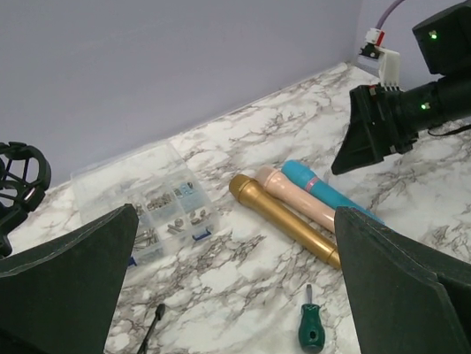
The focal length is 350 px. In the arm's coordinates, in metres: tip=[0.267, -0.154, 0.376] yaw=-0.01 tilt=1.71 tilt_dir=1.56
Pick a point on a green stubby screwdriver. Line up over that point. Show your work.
Green stubby screwdriver: pixel (312, 332)
Going straight down, the gripper lands: below the image
Gap right in the image ≈ 0.072 m
Gap up in the image ≈ 0.089 m
Image right, in the arm's axes = (cos(yaw), sin(yaw)) = (cos(-0.01), sin(-0.01)) = (1.000, -0.010)
Image up, in the arm's axes = (-sin(yaw), cos(yaw)) = (0.010, 1.000)
Move = gap right × image right + gap up × image up = 0.072 × (1.000, -0.010) + 0.089 × (0.010, 1.000) = (0.073, 0.088) m
Target = tip + move = (0.267, -0.154) + (0.073, 0.088) = (0.340, -0.066) m
Length of the move = √(0.073² + 0.088²) = 0.114 m
Lined up to begin with (within 0.02 m)? 0.114 ≥ 0.02, so no
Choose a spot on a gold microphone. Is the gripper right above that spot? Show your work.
Gold microphone: pixel (245, 187)
Going straight down, the gripper lands: below the image
Gap right in the image ≈ -0.015 m
Gap up in the image ≈ 0.327 m
Image right, in the arm's axes = (cos(yaw), sin(yaw)) = (cos(-0.01), sin(-0.01)) = (1.000, -0.010)
Image up, in the arm's axes = (-sin(yaw), cos(yaw)) = (0.010, 1.000)
Move = gap right × image right + gap up × image up = -0.015 × (1.000, -0.010) + 0.327 × (0.010, 1.000) = (-0.012, 0.327) m
Target = tip + move = (0.267, -0.154) + (-0.012, 0.327) = (0.255, 0.173) m
Length of the move = √((-0.012)² + 0.327²) = 0.327 m
Lined up (within 0.02 m)? 0.327 ≥ 0.02, so no
